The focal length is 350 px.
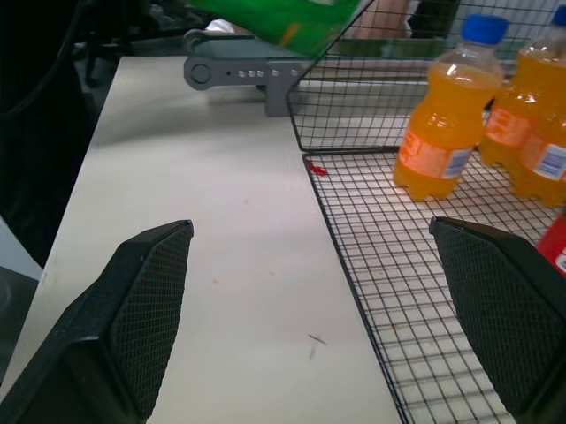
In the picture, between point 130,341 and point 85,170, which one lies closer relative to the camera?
point 130,341

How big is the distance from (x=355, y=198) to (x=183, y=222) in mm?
264

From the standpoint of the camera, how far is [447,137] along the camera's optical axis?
0.300 m

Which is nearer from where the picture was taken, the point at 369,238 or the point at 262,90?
the point at 369,238

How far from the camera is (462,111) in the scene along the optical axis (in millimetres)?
286

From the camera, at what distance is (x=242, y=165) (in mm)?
367

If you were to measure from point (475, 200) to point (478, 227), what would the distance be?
0.987 ft

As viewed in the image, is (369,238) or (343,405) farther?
(369,238)

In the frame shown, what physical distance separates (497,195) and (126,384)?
0.390m

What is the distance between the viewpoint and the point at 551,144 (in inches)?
12.55

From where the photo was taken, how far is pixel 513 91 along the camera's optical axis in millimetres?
344

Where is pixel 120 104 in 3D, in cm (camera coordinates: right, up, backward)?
(-21.2, 14.3, -46.2)

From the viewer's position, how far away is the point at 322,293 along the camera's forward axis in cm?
24.9

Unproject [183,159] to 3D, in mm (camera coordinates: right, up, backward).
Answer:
(-102, 56, -370)

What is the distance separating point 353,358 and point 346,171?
0.679 ft

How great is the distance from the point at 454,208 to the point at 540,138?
10.2 centimetres

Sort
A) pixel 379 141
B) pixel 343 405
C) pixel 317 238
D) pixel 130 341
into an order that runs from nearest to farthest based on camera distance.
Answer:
pixel 130 341
pixel 343 405
pixel 317 238
pixel 379 141

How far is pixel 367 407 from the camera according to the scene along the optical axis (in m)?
0.193

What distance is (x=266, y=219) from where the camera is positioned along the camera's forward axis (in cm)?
30.5

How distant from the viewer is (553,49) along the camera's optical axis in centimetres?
32.0

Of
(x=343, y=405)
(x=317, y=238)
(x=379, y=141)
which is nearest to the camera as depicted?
(x=343, y=405)

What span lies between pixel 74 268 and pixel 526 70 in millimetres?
436

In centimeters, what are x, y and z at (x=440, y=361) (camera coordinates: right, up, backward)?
(10.1, -9.4, -21.7)
